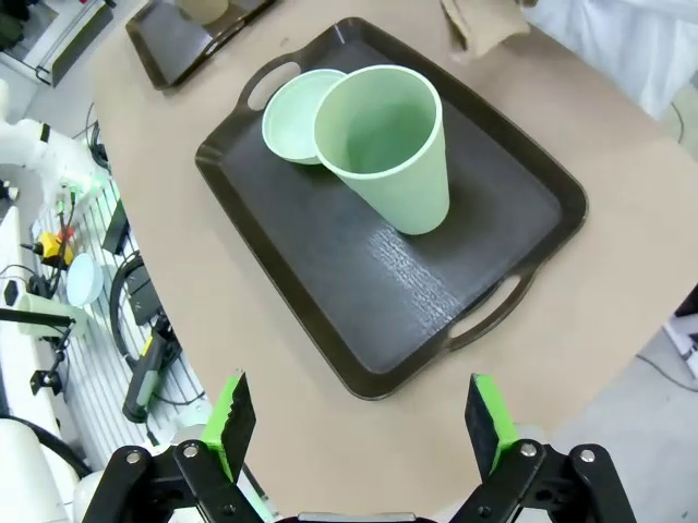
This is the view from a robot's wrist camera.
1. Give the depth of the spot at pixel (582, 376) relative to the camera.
~30.8 cm.
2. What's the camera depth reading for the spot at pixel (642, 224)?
~31.1 cm.
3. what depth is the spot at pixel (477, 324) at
~33.5 cm.
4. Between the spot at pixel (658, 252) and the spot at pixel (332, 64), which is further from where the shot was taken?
The spot at pixel (332, 64).
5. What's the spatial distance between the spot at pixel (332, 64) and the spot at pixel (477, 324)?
~36.0 cm.
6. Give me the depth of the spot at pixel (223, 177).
~47.4 cm.
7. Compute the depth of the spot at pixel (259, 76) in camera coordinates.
~46.4 cm.
